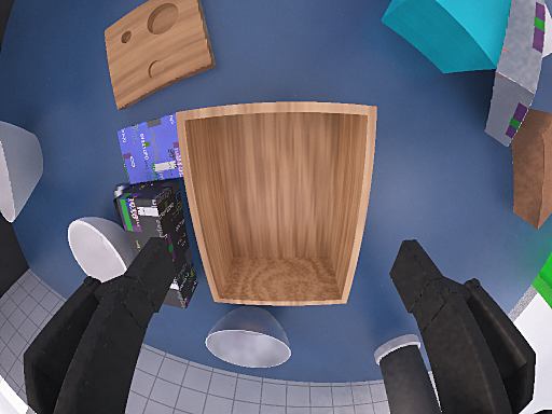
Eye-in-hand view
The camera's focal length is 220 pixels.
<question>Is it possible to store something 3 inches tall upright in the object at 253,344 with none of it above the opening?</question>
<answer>no</answer>
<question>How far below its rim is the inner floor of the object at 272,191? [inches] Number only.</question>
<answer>2</answer>
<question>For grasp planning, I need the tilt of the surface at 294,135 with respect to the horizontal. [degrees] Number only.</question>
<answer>0</answer>
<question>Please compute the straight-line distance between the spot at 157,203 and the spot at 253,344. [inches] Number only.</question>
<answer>9</answer>
